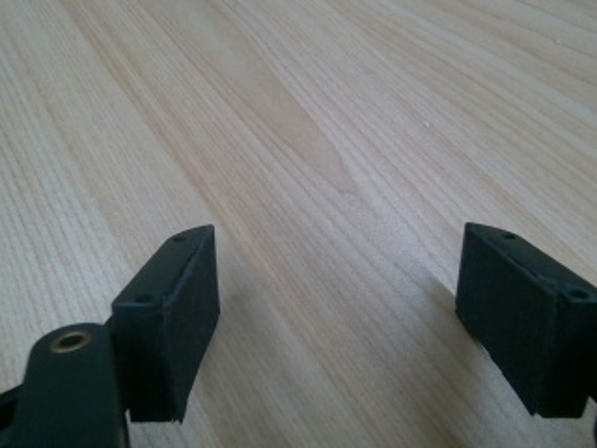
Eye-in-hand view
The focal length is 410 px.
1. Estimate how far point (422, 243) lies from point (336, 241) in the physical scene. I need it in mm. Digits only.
24
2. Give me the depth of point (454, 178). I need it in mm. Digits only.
124
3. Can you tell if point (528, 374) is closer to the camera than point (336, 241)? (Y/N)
Y.
